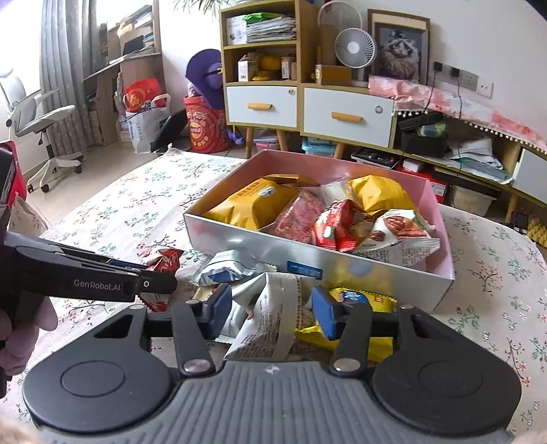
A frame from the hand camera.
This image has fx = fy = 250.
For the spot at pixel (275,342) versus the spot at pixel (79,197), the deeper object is the spot at pixel (79,197).
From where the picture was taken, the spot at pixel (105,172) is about 1.393 m away.
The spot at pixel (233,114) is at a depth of 1.146 m.
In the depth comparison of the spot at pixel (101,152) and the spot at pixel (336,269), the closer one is the spot at pixel (336,269).
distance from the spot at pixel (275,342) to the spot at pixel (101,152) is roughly 2.308 m
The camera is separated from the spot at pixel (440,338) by 0.063 m.
